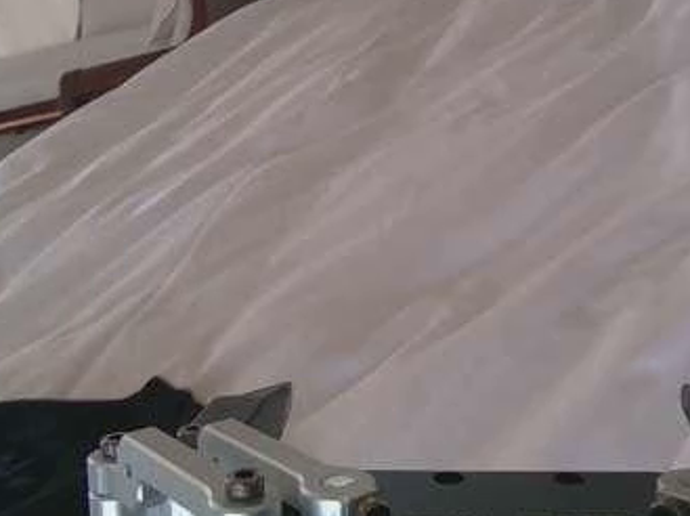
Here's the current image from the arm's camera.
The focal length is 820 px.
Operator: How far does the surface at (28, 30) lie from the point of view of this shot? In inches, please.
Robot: 166
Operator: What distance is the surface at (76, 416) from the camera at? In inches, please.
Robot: 20
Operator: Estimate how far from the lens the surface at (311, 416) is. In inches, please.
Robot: 18
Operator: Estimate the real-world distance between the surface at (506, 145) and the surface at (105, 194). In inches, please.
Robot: 18
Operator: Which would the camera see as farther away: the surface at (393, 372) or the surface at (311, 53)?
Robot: surface at (311, 53)
